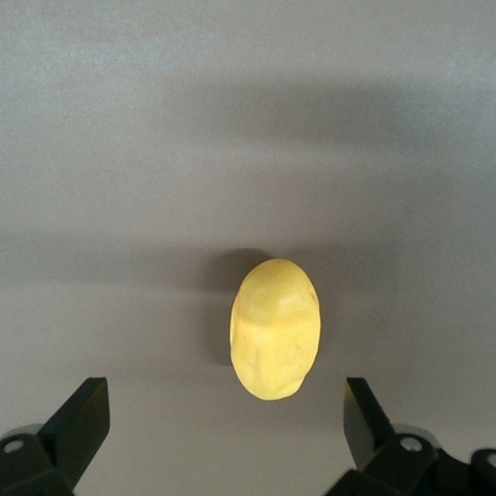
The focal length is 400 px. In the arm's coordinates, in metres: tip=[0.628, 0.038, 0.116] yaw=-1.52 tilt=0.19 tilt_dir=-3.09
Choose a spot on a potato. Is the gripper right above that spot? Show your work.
Potato: pixel (275, 328)
Spot straight below the gripper: (233, 334)
Error right in the image ≈ 0.022 m
Error up in the image ≈ 0.008 m
Image right, in the arm's axes = (cos(yaw), sin(yaw)) = (cos(-1.52), sin(-1.52)) = (0.051, -0.999)
Image up, in the arm's axes = (-sin(yaw), cos(yaw)) = (0.999, 0.051)
Move = error right × image right + error up × image up = 0.022 × (0.051, -0.999) + 0.008 × (0.999, 0.051) = (0.009, -0.022) m
Target = tip + move = (0.628, 0.038) + (0.009, -0.022) = (0.637, 0.016) m
Length of the move = √(0.009² + (-0.022)²) = 0.024 m
Lined up (within 0.02 m)? 0.024 ≥ 0.02, so no
